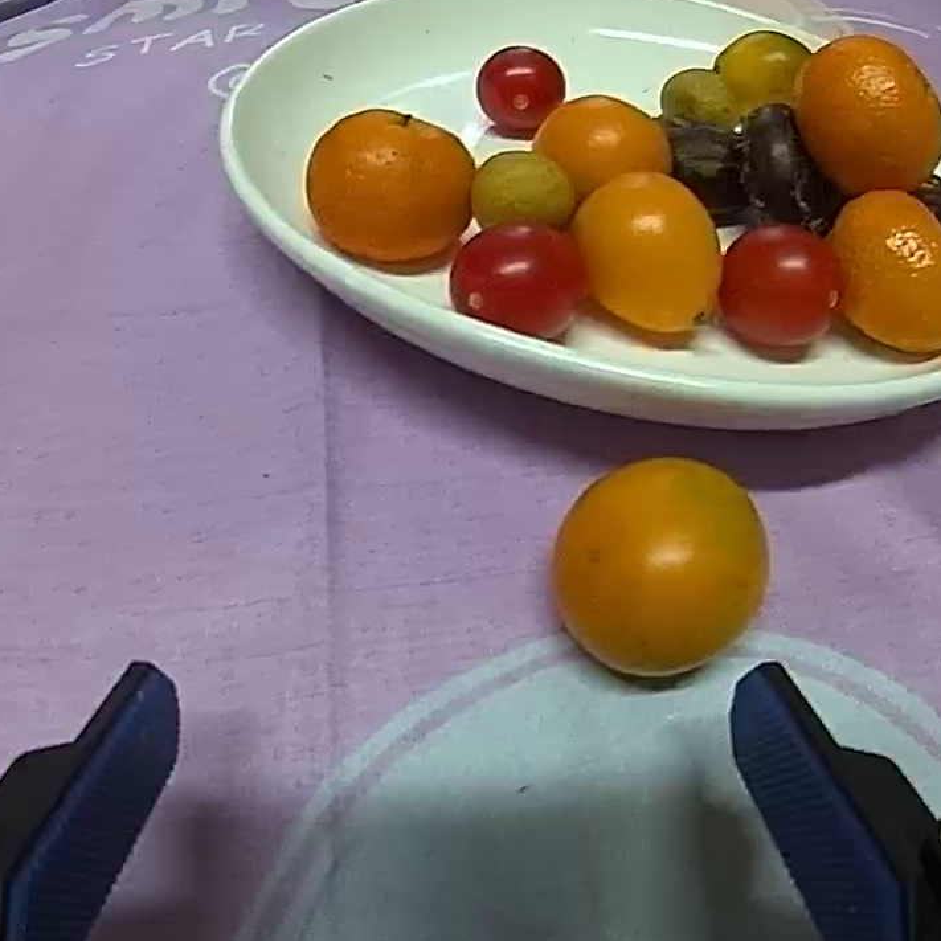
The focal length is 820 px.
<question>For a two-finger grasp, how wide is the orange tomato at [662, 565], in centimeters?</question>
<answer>3.8</answer>
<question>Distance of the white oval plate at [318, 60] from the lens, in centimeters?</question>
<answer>26.1</answer>
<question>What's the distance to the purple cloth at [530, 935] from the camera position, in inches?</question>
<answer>4.5</answer>
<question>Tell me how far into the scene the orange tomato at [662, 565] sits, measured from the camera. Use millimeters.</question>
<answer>124</answer>
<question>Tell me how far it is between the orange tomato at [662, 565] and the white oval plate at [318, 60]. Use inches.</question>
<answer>8.7</answer>
